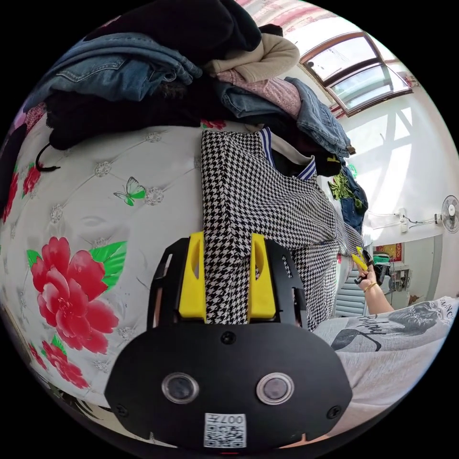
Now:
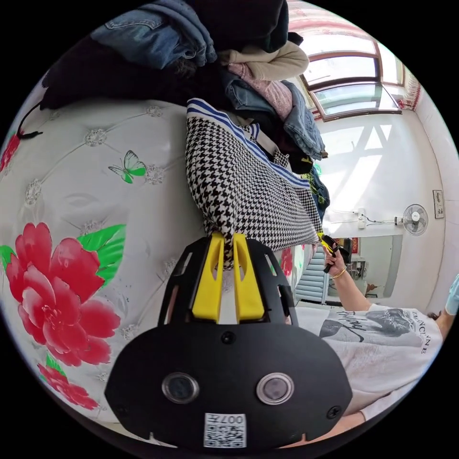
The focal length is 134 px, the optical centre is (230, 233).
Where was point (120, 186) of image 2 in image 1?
[123, 209]
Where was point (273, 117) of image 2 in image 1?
[284, 118]
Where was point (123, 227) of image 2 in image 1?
[125, 243]
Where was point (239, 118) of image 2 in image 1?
[248, 125]
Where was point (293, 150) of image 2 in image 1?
[316, 150]
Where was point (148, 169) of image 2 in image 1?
[148, 191]
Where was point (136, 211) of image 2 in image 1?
[137, 229]
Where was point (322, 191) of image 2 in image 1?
[359, 194]
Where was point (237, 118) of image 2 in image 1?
[246, 126]
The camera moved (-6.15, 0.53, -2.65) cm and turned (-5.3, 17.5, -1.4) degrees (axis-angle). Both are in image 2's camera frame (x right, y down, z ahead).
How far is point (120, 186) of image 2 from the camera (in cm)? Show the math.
Match in image 1: (123, 209)
Lens distortion: too large to triangulate
Estimated depth ≈ 12.8 cm
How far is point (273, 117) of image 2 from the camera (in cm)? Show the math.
Match in image 1: (284, 118)
Lens distortion: too large to triangulate
Estimated depth ≈ 32.5 cm
